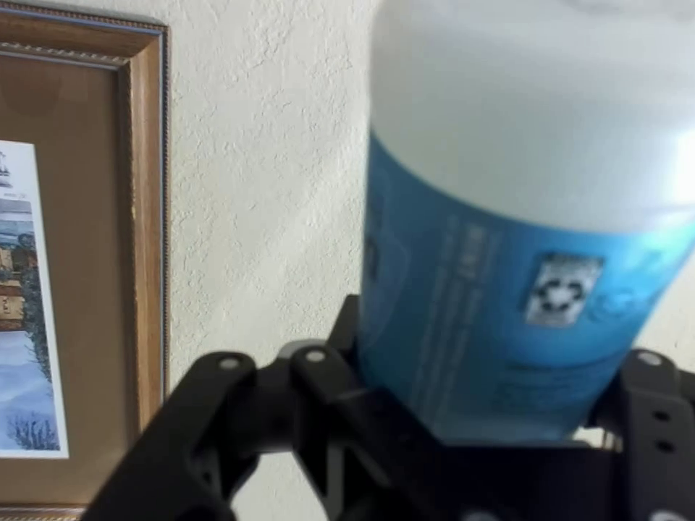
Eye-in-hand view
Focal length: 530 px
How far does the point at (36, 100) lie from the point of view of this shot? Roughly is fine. 42 cm.
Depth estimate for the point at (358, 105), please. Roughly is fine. 46 cm.
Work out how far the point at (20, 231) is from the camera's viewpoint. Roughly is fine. 46 cm.
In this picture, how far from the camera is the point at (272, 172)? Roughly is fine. 48 cm.
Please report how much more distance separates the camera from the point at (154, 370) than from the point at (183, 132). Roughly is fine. 9 cm.
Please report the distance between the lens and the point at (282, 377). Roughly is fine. 12 cm.
